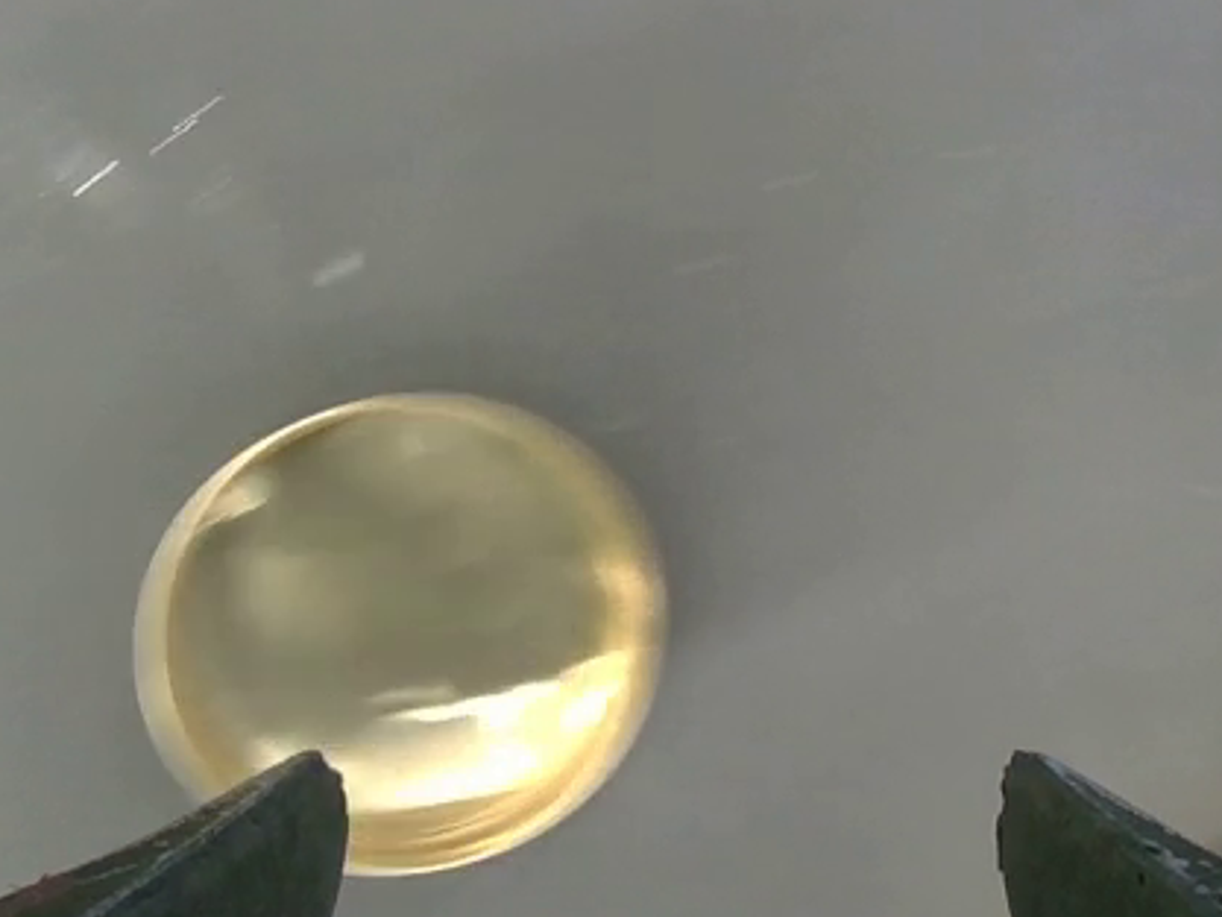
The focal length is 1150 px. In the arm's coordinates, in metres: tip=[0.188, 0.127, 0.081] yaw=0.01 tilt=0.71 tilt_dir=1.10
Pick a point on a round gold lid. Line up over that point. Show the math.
Round gold lid: pixel (411, 590)
Going straight down, the gripper lands at: (532, 628)
Gap right in the picture ≈ -0.022 m
Gap up in the picture ≈ 0.009 m
Picture right, in the arm's axes = (cos(yaw), sin(yaw)) = (cos(0.01), sin(0.01)) = (1.000, 0.010)
Picture up, in the arm's axes = (-sin(yaw), cos(yaw)) = (-0.010, 1.000)
Move = gap right × picture right + gap up × picture up = -0.022 × (1.000, 0.010) + 0.009 × (-0.010, 1.000) = (-0.022, 0.009) m
Goal = tip + move = (0.188, 0.127) + (-0.022, 0.009) = (0.166, 0.136) m
Distance to move = √((-0.022)² + 0.009²) = 0.024 m
Already lined up (within 0.02 m)? 0.024 ≥ 0.02, so no
